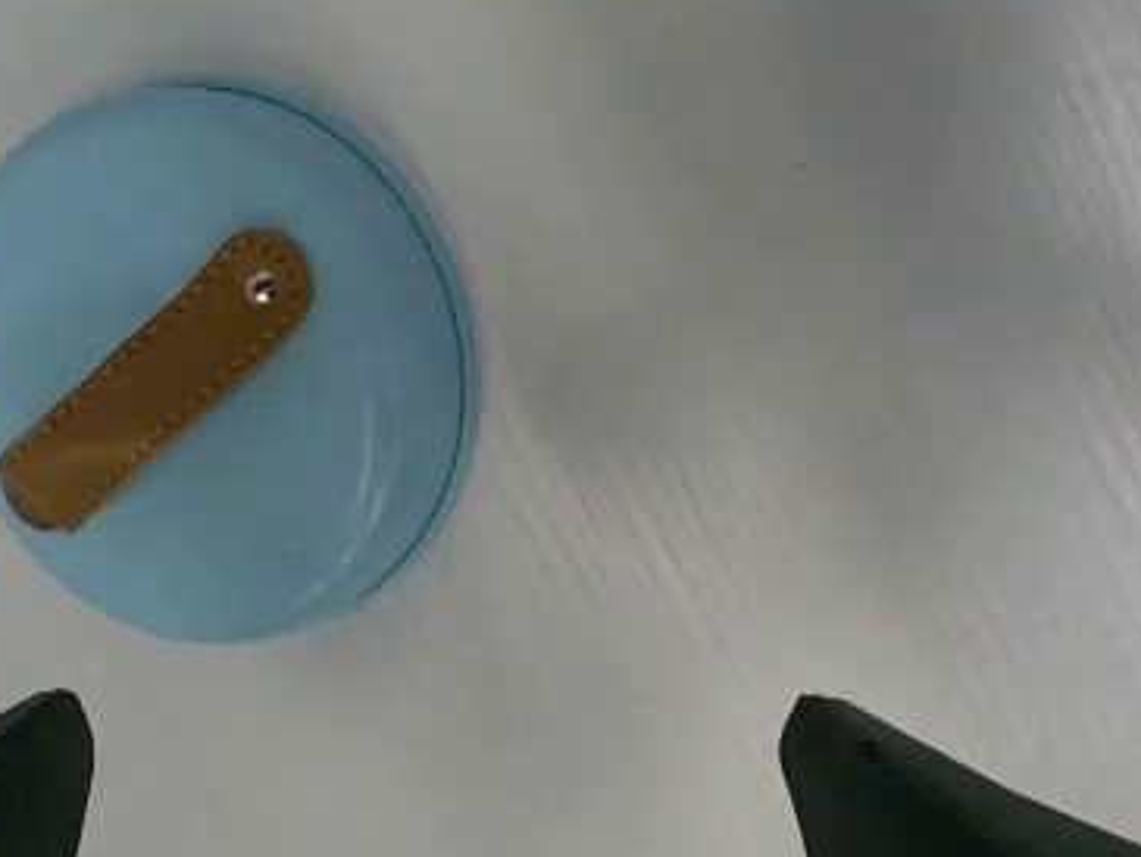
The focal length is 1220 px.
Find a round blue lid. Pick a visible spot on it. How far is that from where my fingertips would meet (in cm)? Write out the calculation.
Where the fingertips would meet: at (445, 733), depth ≈ 14.9 cm
Round blue lid: at (314, 483), depth ≈ 22.0 cm
Forward = object depth - fingertip depth = 22.0 - 14.9 = 7.1 cm
Right of the fingertips ≈ -2.5 cm
Down from the fingertips ≈ -3.6 cm
Total distance = √(forward² + right² + down²) = √(7.1² + (-2.5)² + (-3.6)²) = 8.3 cm
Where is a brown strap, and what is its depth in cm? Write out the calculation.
Position in the image: (245, 304)
Edges: (125, 345), (194, 418)
Size in the image = √((194 - 125)² + (418 - 345)²) = 100 px
True size ≈ 1.7 cm
Depth = focal length × true size / size in the image = 1220 × 1.7 / 100 = 20.7 cm
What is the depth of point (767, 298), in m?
0.205
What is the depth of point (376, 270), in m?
0.210
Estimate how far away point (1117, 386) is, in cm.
19.1
